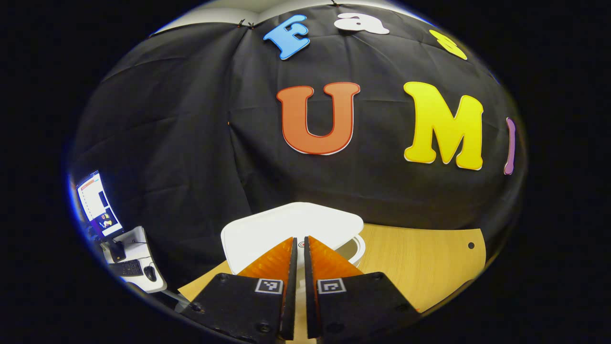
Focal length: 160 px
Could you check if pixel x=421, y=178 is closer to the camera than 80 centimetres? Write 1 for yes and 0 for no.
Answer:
1
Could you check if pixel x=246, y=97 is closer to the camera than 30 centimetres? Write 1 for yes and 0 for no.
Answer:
0
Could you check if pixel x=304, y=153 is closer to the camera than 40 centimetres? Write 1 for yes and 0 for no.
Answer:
0
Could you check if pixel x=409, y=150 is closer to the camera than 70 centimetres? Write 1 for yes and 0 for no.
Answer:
1
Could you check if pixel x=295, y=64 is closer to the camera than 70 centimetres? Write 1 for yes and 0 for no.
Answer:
1
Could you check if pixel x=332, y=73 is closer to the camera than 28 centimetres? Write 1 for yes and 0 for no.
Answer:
0
